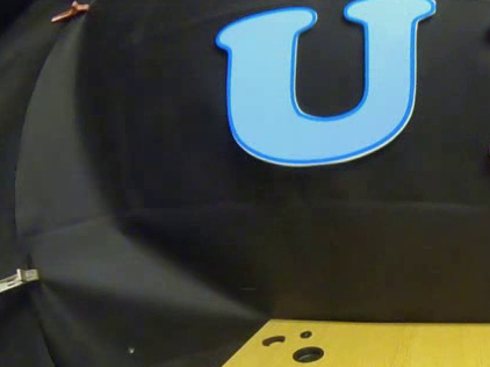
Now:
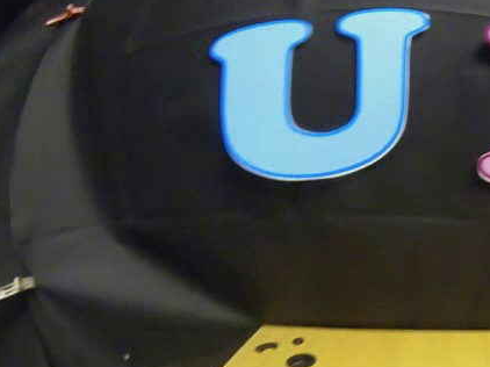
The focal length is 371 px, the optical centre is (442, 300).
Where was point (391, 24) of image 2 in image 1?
[398, 10]
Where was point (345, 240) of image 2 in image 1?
[354, 229]
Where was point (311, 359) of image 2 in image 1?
[319, 352]
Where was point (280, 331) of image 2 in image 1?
[288, 325]
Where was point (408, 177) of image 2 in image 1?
[417, 162]
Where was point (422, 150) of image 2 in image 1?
[431, 134]
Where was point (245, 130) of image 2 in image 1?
[251, 116]
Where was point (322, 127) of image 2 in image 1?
[329, 111]
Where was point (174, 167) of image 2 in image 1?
[179, 157]
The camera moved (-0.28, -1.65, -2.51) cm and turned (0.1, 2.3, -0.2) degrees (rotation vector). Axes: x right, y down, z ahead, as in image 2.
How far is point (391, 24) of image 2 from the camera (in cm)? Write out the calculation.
Match in image 1: (398, 10)
Lens distortion: too large to triangulate
Depth by eye ~ 40.4 cm
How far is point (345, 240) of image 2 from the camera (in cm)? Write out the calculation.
Match in image 1: (354, 229)
Lens distortion: too large to triangulate
Depth by eye ~ 57.5 cm
